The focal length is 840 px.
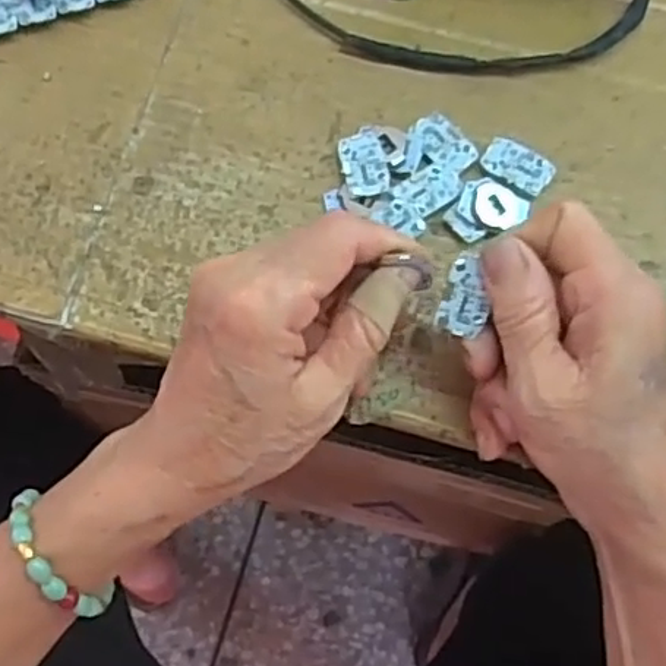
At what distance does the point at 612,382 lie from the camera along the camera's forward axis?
28.0 centimetres

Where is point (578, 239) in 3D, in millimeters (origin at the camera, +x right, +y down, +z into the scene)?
(84, -32, 297)

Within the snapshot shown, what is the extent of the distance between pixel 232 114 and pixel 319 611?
81.7 centimetres

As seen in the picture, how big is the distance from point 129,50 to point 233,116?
0.192ft

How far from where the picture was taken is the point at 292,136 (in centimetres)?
37.2

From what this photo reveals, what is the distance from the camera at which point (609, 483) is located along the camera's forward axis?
0.284m

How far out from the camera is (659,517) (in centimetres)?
28.7

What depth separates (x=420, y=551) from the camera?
108.4 cm

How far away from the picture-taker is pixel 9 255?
13.54 inches

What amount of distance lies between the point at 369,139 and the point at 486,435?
0.137m

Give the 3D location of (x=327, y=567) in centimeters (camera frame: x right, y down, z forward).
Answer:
(-1.0, 29.7, 106.7)

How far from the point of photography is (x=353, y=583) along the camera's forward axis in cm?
106.8

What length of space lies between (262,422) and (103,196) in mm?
136

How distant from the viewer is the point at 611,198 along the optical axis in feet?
1.229

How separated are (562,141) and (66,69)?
0.732 feet

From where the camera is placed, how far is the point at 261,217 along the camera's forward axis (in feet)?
1.179

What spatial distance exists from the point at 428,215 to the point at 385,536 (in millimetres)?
787

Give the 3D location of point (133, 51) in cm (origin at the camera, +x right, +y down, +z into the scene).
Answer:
(-9.1, -12.7, 37.8)
